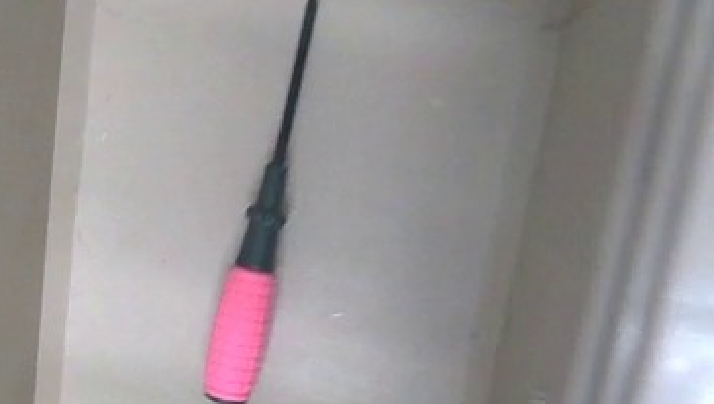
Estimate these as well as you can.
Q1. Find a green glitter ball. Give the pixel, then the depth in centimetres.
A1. I can't see the green glitter ball here.

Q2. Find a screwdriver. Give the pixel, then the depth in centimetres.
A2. (241, 335), 34.7 centimeters

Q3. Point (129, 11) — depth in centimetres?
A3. 35.3 centimeters

